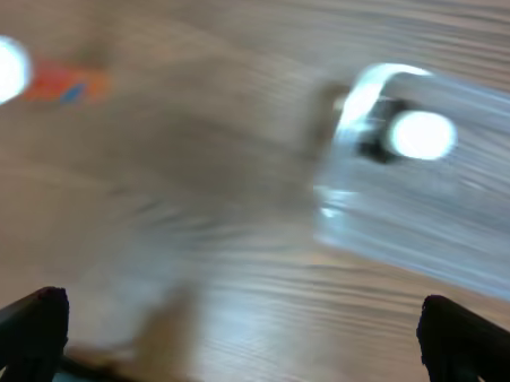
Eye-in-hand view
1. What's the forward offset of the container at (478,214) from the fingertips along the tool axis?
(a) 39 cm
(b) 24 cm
(b) 24 cm
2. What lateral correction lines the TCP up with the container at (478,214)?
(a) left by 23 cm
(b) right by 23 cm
(b) right by 23 cm
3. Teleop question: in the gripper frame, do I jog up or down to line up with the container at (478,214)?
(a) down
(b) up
(a) down
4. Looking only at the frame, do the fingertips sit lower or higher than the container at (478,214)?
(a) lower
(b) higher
(a) lower
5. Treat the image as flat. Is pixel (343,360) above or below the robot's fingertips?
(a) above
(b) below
(b) below
